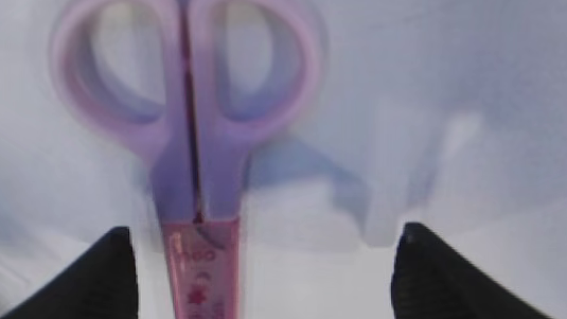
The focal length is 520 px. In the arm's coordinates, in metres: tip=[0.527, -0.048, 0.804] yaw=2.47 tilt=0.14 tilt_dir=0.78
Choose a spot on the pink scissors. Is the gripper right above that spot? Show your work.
Pink scissors: pixel (193, 172)
Spot straight below the gripper: (262, 217)
Offset right in the image ≈ -0.016 m
Offset up in the image ≈ 0.017 m
Image right, in the arm's axes = (cos(yaw), sin(yaw)) = (cos(2.47), sin(2.47)) = (-0.783, 0.622)
Image up, in the arm's axes = (-sin(yaw), cos(yaw)) = (-0.622, -0.783)
Move = offset right * image right + offset up * image up = -0.016 * (-0.783, 0.622) + 0.017 * (-0.622, -0.783) = (0.002, -0.023) m
Target = tip + move = (0.527, -0.048) + (0.002, -0.023) = (0.529, -0.071) m
Distance to move = sqrt(0.002^2 + (-0.023)^2) = 0.023 m
Lined up (within 0.02 m)? 0.023 >= 0.02, so no
